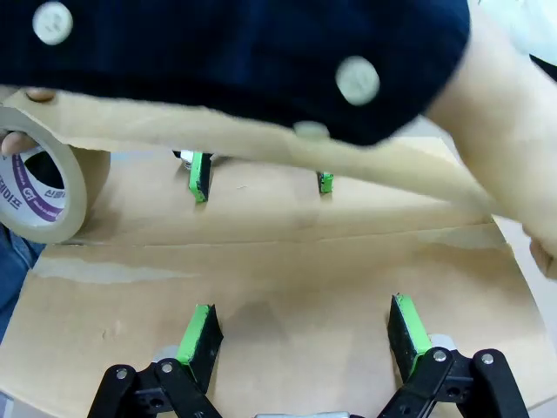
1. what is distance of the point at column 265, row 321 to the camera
159 millimetres
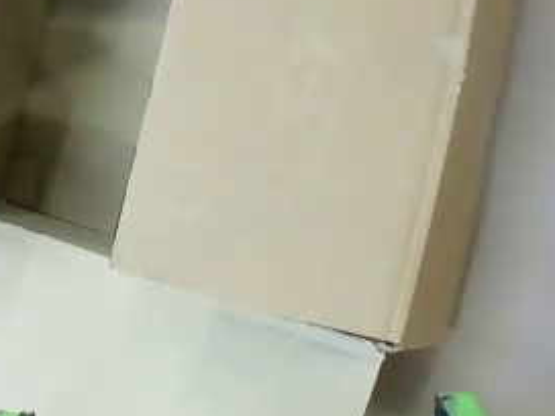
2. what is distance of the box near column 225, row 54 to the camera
296 millimetres
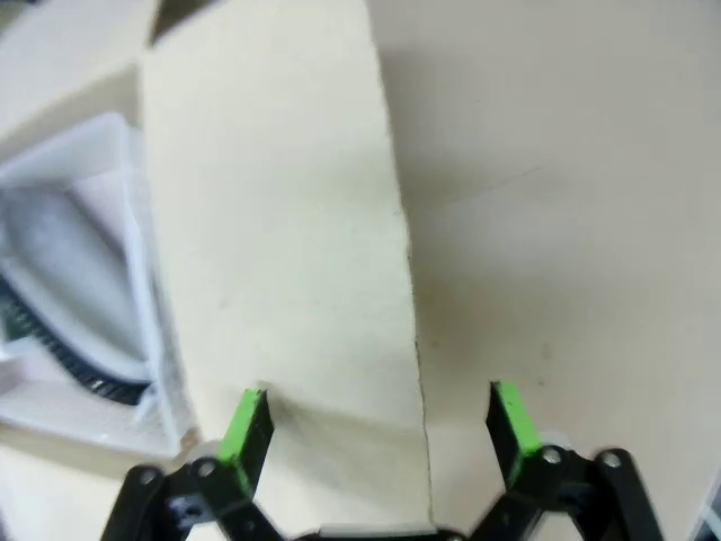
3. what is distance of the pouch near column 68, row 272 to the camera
278 millimetres
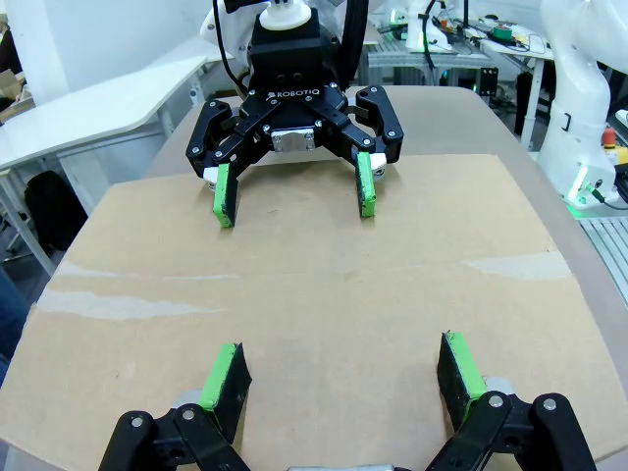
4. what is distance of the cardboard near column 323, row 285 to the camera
189 millimetres
